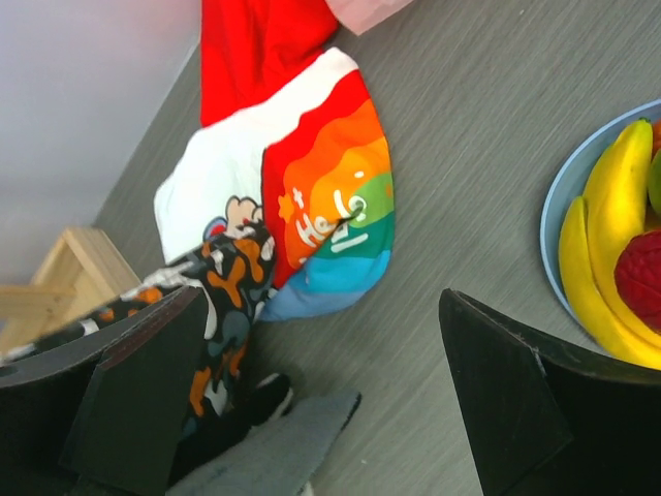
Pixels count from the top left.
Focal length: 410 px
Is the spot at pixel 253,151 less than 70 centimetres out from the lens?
Yes
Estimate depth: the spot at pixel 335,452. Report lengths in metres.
~0.405 metres
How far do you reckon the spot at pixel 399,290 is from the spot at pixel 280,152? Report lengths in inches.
~6.8 inches
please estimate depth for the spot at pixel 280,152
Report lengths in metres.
~0.383 metres
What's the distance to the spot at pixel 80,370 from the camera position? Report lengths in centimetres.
~7.8 centimetres
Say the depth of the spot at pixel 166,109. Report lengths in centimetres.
~53.7 centimetres
